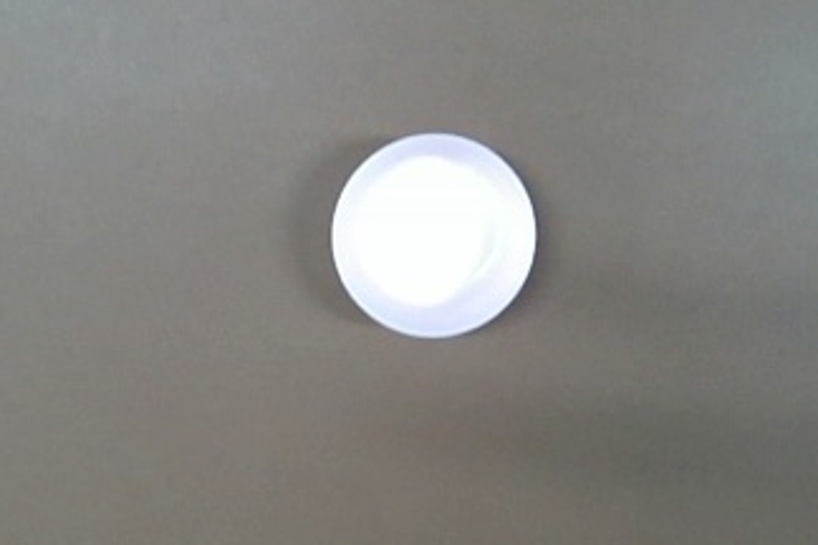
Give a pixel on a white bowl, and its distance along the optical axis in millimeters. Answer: (435, 233), 621 millimetres
